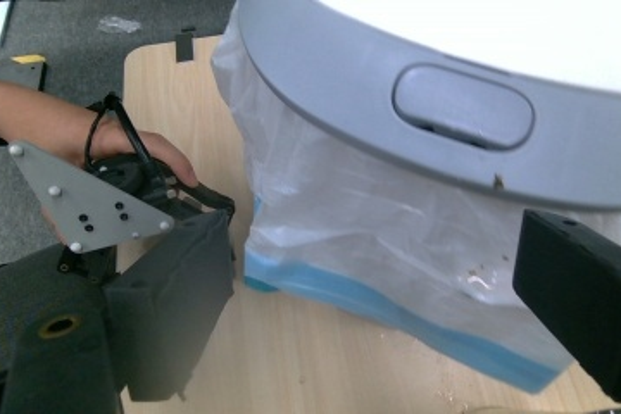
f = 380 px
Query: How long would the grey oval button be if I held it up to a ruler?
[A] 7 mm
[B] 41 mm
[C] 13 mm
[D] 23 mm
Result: [B]
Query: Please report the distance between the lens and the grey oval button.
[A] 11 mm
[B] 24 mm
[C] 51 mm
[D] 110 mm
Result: [D]
